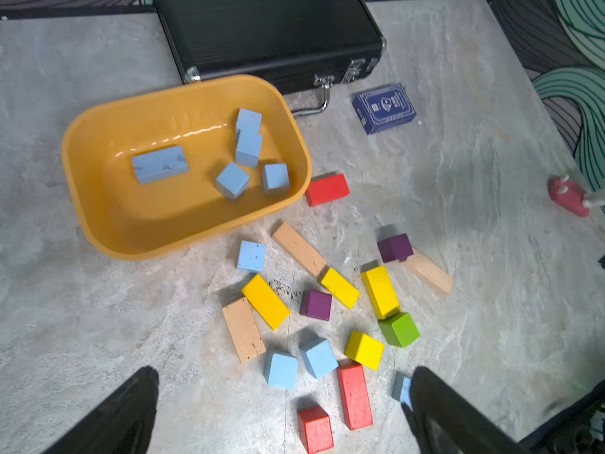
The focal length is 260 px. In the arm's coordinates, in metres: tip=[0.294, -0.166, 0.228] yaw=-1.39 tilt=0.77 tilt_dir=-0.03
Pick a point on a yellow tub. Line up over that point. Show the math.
Yellow tub: pixel (184, 244)
Going straight down, the gripper lands at: (249, 332)
Gap right in the picture ≈ -0.068 m
Gap up in the picture ≈ 0.080 m
Picture right, in the arm's axes = (cos(yaw), sin(yaw)) = (cos(-1.39), sin(-1.39)) = (0.180, -0.984)
Picture up, in the arm's axes = (-sin(yaw), cos(yaw)) = (0.984, 0.180)
Move = gap right × picture right + gap up × picture up = -0.068 × (0.180, -0.984) + 0.080 × (0.984, 0.180) = (0.066, 0.081) m
Goal = tip + move = (0.294, -0.166) + (0.066, 0.081) = (0.360, -0.085) m
Length of the move = √(0.066² + 0.081²) = 0.104 m
Lined up already (within 0.02 m)? 0.104 ≥ 0.02, so no
